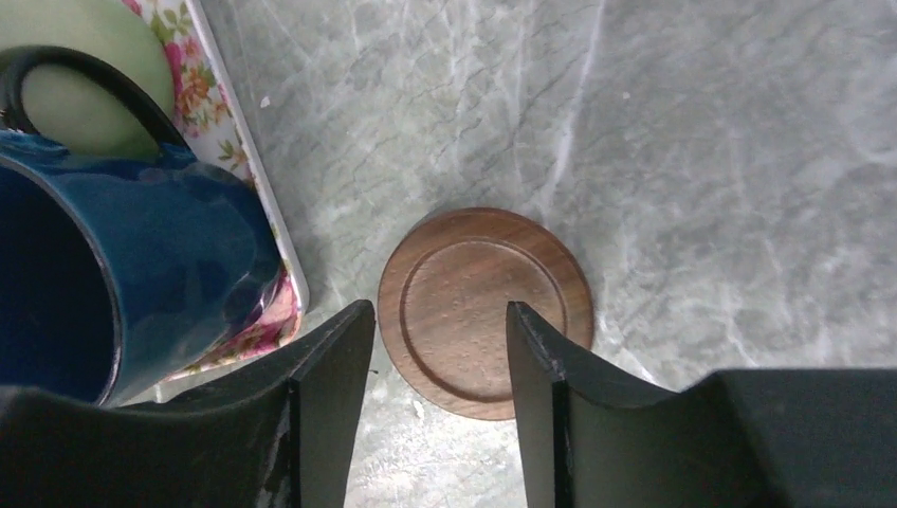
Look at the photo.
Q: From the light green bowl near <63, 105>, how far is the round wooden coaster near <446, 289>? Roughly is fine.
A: approx. 147 mm
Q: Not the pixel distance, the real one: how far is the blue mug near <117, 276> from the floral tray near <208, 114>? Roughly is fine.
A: approx. 106 mm
